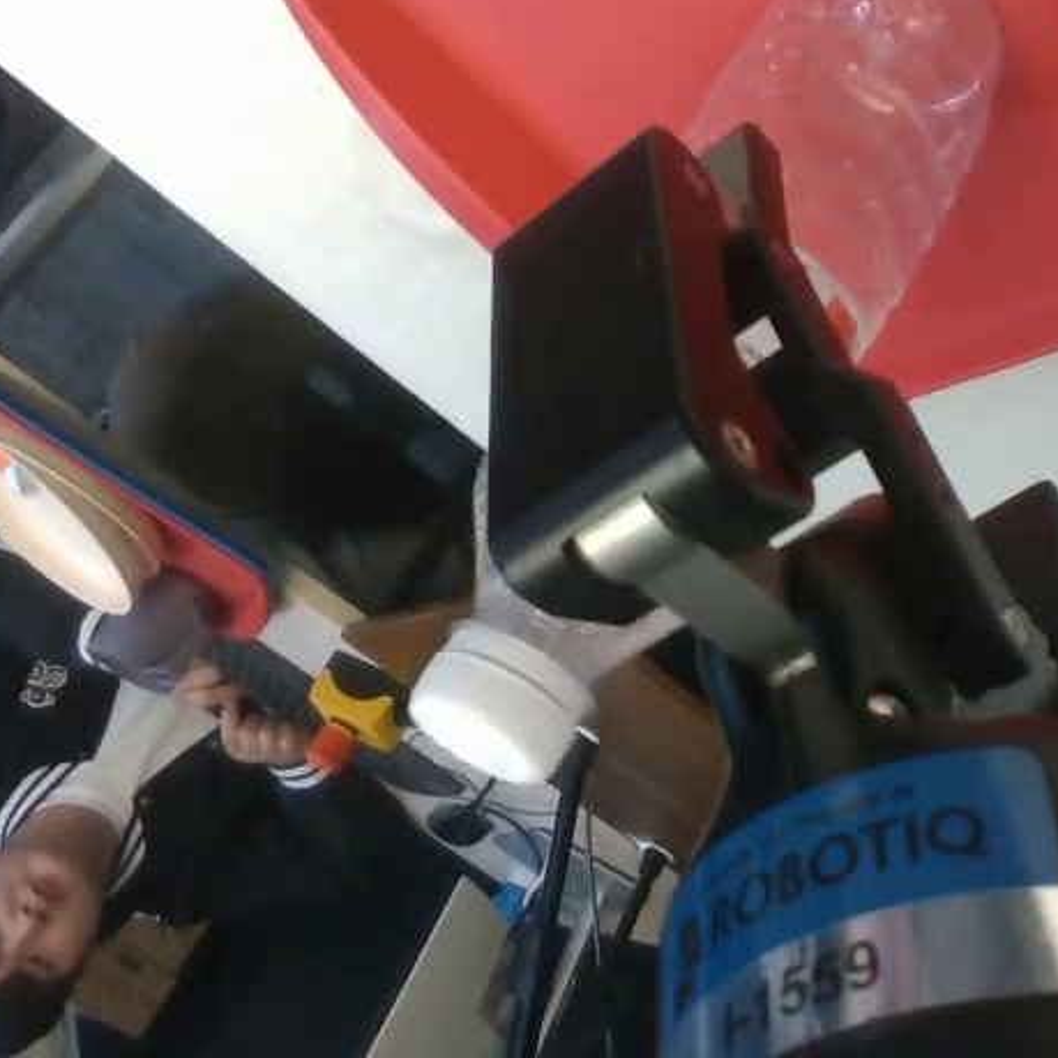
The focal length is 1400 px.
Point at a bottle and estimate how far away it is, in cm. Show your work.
Pixel: (883, 111)
Endpoints: (738, 51), (957, 192)
Size in pixels = sqrt((957 - 738)^2 + (192 - 51)^2) = 260 px
Actual size: about 6.4 cm
Depth = focal length * actual size / size in pixels = 1400 * 6.4 / 260 = 34.5 cm
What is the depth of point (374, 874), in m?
1.767
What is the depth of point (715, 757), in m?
1.068
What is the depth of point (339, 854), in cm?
174.3
